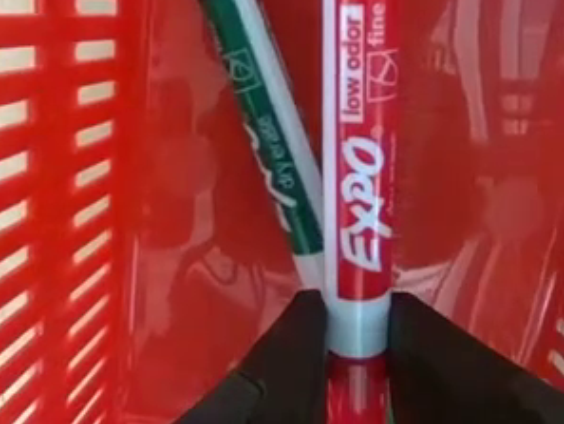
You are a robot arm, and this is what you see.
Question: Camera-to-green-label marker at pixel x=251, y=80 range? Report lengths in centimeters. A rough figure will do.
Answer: 10

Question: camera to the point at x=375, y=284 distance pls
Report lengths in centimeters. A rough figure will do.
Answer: 9

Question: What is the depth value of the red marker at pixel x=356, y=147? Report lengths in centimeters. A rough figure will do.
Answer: 8

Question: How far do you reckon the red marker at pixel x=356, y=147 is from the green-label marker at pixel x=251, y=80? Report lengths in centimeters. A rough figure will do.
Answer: 3

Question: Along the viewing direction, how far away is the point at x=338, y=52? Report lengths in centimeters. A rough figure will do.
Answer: 8

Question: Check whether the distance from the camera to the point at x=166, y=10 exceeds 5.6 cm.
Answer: yes

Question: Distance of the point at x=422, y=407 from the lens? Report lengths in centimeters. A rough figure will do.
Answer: 8

